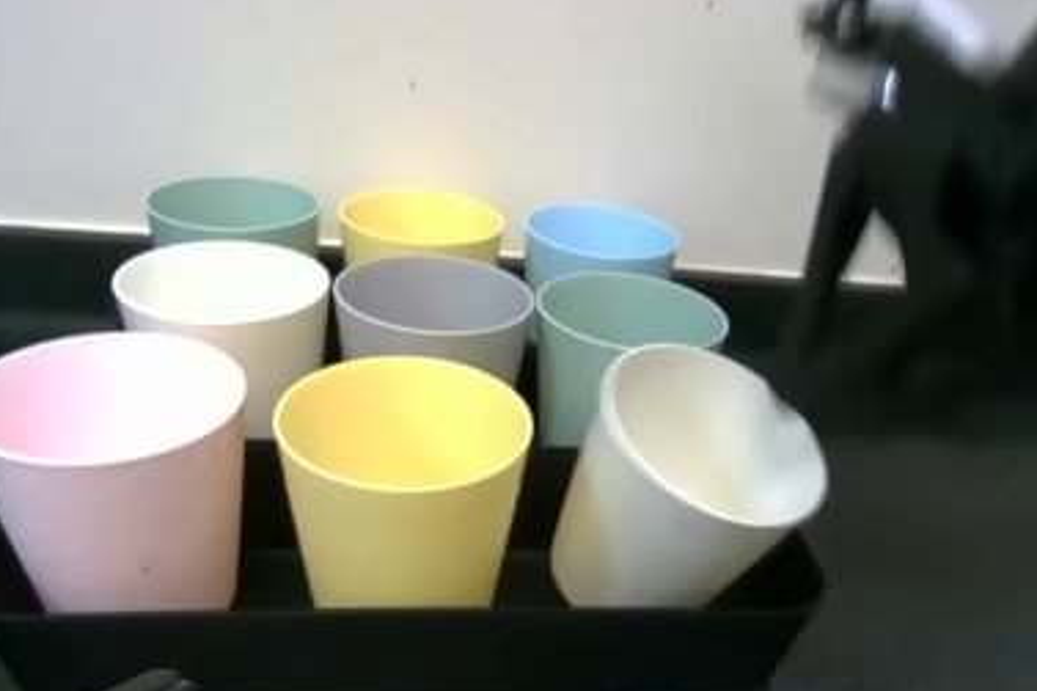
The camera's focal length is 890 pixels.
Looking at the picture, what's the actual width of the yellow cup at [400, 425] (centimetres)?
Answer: 6.3cm
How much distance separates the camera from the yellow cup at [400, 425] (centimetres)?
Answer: 29.8cm
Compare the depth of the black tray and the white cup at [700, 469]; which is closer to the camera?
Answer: the black tray
